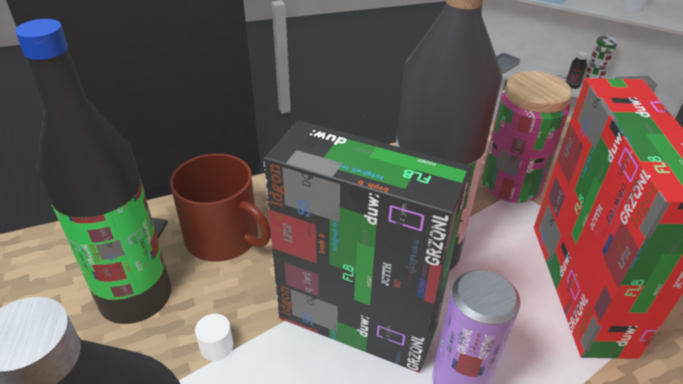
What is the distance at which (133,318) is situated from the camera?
0.56 m

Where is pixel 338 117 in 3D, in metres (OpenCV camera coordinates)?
(-0.012, -0.346, 2.556)

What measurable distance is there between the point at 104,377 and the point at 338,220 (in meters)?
0.25

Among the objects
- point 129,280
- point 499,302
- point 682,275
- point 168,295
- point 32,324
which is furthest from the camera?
point 168,295

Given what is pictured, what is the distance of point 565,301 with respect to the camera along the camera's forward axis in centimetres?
57.7

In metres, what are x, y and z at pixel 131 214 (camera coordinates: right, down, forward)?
(-0.186, 0.020, 0.487)

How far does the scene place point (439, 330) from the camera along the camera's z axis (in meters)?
0.56

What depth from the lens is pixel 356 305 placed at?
1.635 ft

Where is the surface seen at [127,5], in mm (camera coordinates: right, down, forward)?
(-660, -575, 1696)

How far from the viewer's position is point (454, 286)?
1.433 ft

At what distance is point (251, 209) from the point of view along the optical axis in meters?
0.58

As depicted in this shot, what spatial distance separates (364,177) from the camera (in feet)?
1.36

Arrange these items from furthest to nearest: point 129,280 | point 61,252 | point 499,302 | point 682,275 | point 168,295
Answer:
point 61,252
point 168,295
point 129,280
point 682,275
point 499,302

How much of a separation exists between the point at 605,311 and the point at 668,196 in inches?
5.21

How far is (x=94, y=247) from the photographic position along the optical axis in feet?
1.59

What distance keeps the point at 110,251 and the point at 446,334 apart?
0.996 feet

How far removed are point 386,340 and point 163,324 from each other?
0.749ft

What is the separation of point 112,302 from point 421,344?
0.988 ft

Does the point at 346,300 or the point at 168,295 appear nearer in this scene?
the point at 346,300

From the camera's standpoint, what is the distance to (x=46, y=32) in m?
0.39

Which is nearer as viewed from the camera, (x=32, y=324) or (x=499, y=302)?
(x=32, y=324)

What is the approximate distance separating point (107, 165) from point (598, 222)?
0.43 meters
